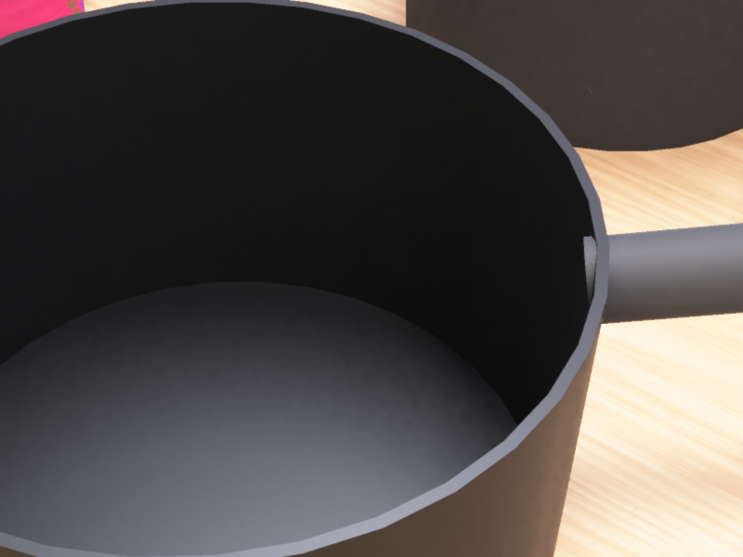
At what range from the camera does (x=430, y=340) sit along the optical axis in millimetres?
493

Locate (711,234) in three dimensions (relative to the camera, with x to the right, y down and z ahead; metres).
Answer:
(0.082, -0.011, 0.361)

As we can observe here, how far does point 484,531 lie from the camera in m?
0.333

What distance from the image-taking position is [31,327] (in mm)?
487

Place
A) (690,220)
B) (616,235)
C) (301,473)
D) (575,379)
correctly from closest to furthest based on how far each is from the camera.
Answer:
(575,379)
(616,235)
(301,473)
(690,220)

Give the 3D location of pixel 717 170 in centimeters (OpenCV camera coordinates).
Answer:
(12.9, -4.0, 56.3)

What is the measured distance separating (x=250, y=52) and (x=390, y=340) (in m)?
0.107

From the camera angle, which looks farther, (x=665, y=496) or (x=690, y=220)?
(x=690, y=220)

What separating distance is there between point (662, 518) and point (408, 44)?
15.9 centimetres

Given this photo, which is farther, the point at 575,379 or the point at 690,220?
the point at 690,220

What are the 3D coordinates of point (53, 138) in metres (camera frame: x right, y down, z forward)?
(-0.095, -0.042, 0.450)

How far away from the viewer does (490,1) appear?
1.786 ft

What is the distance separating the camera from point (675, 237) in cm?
36.3

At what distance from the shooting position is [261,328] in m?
0.497

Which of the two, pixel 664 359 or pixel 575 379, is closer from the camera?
pixel 575 379

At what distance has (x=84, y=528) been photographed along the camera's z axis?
0.438m

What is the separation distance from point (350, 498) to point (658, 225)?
167mm

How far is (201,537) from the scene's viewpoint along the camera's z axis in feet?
1.432

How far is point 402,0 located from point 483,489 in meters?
0.360

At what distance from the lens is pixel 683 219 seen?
21.37 inches

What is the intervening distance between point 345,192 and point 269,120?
3.4cm

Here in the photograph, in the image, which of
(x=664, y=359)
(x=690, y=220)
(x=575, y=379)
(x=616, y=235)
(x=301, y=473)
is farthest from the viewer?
(x=690, y=220)

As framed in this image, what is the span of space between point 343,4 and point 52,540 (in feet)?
0.955
